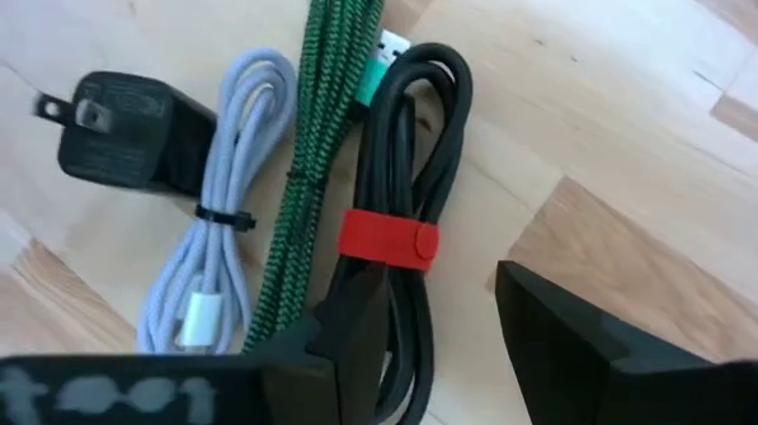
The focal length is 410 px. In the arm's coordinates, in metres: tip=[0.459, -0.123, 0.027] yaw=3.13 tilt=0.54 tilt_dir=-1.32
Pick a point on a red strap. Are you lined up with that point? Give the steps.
Red strap: at (386, 240)
Where the gripper would land: (452, 279)
Gap right in the picture ≈ -0.018 m
Gap up in the picture ≈ 0.011 m
Picture right, in the arm's axes = (cos(yaw), sin(yaw)) = (cos(3.13), sin(3.13)) = (-1.000, 0.012)
Picture up, in the arm's axes = (-sin(yaw), cos(yaw)) = (-0.012, -1.000)
Move = gap right × picture right + gap up × picture up = -0.018 × (-1.000, 0.012) + 0.011 × (-0.012, -1.000) = (0.018, -0.011) m
New position = tip + move = (0.459, -0.123) + (0.018, -0.011) = (0.477, -0.134) m
Length of the move = √(0.018² + (-0.011)²) = 0.021 m
Lined up (within 0.02 m)? 0.021 ≥ 0.02, so no
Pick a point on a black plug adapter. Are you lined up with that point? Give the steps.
Black plug adapter: at (121, 136)
Where the gripper would land: (452, 279)
Gap right in the picture ≈ -0.089 m
Gap up in the picture ≈ 0.040 m
Picture right, in the arm's axes = (cos(yaw), sin(yaw)) = (cos(3.13), sin(3.13)) = (-1.000, 0.012)
Picture up, in the arm's axes = (-sin(yaw), cos(yaw)) = (-0.012, -1.000)
Move = gap right × picture right + gap up × picture up = -0.089 × (-1.000, 0.012) + 0.040 × (-0.012, -1.000) = (0.089, -0.041) m
New position = tip + move = (0.459, -0.123) + (0.089, -0.041) = (0.548, -0.164) m
Length of the move = √(0.089² + (-0.041)²) = 0.098 m
Lined up (within 0.02 m)? 0.098 ≥ 0.02, so no
